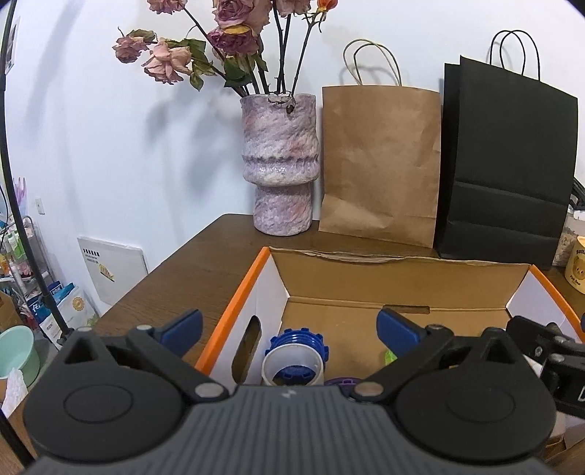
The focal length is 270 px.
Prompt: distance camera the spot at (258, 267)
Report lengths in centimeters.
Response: Approx. 25.9 cm

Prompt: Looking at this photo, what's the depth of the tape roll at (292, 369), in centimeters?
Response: Approx. 20.0 cm

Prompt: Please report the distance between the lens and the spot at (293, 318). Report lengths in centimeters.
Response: Approx. 29.5 cm

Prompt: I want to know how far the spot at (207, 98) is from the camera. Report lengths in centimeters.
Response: Approx. 52.3 cm

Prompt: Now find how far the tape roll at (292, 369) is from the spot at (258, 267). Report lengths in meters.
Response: Approx. 0.102 m

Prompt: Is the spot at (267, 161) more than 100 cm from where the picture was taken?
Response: No

